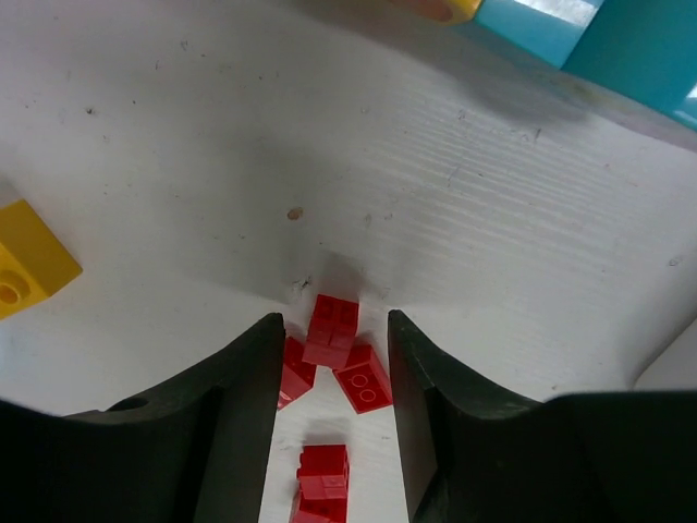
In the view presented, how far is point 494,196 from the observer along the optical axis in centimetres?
13.8

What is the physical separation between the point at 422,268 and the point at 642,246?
0.241 feet

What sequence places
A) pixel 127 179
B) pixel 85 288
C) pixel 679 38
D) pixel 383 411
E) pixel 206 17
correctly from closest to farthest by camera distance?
pixel 679 38, pixel 206 17, pixel 127 179, pixel 85 288, pixel 383 411

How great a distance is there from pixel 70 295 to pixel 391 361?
0.127 m

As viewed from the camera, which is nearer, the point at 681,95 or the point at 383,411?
the point at 681,95

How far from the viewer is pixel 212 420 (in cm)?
6.9

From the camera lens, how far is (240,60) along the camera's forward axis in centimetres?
12.3

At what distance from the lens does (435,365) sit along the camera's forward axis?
94 mm

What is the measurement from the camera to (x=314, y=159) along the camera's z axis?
0.445ft

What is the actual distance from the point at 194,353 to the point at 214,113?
0.313 feet

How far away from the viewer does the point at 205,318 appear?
166 millimetres

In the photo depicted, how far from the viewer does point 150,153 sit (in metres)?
0.137

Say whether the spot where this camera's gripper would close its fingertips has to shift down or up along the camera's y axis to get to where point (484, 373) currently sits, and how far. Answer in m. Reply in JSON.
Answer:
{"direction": "down", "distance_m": 0.024}

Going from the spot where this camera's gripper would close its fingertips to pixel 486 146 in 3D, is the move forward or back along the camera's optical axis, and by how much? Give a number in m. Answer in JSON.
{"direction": "back", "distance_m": 0.018}

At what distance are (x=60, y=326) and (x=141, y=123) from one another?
0.309 ft

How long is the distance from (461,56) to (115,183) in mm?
116

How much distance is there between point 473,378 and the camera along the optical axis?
86mm

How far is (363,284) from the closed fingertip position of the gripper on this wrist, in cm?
1.7

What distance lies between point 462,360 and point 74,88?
16.1cm

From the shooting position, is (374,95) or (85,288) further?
(85,288)

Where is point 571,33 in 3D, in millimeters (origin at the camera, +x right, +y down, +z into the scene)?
(39, -41, 75)

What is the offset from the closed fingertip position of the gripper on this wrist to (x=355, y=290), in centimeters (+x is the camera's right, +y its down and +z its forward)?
(0.7, -1.0, 0.8)

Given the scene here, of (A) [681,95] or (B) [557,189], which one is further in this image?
(B) [557,189]

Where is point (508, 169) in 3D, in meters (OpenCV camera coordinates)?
(0.049, -0.030, 0.134)

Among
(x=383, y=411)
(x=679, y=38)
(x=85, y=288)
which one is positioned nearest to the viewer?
(x=679, y=38)

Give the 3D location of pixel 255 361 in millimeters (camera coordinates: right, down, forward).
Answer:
(-22, 23, 101)

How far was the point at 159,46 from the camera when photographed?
123 mm
